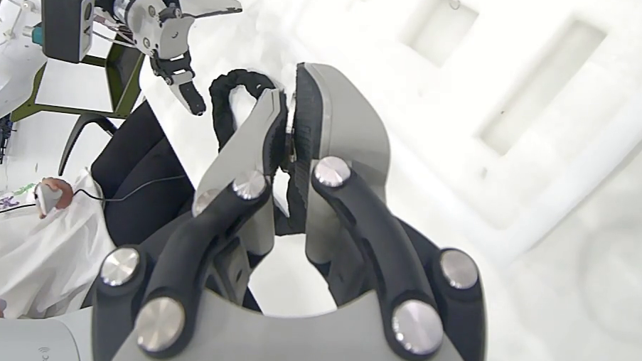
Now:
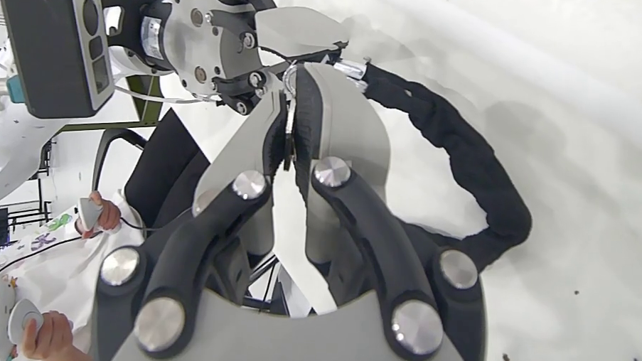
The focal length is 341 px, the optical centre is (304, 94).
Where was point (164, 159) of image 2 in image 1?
[131, 143]
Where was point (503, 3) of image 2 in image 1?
[330, 55]
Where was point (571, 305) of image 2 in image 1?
hidden
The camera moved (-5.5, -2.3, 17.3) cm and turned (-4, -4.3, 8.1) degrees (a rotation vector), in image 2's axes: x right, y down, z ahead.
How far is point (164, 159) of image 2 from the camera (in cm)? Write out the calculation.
In image 1: (131, 143)
Lens distortion: small
Without the rotation = (131, 143) rotated by (4, 4.3, -8.1) degrees = (170, 139)
Parallax in y = 139 - 159 = -20 px
Pixels from centre = 139 - 94 = 45 px
Depth = (focal length * move down - pixels from centre * move ahead) / parallax = (341 * (-2.3) - 45 * 17.3) / (-20) = (-784.3 - 778.5) / (-20) = -1562.8 / (-20) = 78.1 cm
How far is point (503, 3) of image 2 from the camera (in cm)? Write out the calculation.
In image 1: (330, 55)
Lens distortion: too large to triangulate
Estimated depth ≈ 16.4 cm
